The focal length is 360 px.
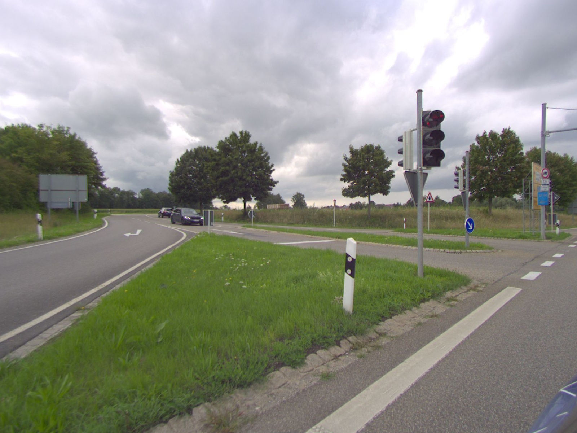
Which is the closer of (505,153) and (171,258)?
(171,258)

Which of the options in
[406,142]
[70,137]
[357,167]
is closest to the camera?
[406,142]

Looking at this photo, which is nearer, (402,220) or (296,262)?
(296,262)

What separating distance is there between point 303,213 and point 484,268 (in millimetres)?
32674

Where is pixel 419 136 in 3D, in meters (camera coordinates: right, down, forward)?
(2.79, -1.64, 7.62)

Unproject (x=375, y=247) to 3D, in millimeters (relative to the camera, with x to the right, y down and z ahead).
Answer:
(3384, 1173, 14059)

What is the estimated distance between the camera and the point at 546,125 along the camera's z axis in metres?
20.5

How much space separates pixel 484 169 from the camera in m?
41.3

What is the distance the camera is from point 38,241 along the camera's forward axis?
1389 centimetres

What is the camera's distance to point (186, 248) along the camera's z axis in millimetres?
10555

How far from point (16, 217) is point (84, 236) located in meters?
14.2

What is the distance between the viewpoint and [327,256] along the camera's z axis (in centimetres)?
945

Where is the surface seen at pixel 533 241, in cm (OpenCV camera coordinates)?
(1245, 121, 1837)

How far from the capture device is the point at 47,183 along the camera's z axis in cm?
2947

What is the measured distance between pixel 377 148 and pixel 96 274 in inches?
1393

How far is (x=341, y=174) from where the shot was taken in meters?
39.4

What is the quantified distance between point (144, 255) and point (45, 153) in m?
32.0

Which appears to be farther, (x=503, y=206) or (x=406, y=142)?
(x=503, y=206)

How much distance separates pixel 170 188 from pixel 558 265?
5541cm

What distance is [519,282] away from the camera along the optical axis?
756 cm

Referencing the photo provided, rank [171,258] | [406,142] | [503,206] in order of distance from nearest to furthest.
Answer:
1. [406,142]
2. [171,258]
3. [503,206]

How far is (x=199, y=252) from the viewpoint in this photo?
30.9ft

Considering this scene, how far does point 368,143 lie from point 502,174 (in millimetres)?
16601
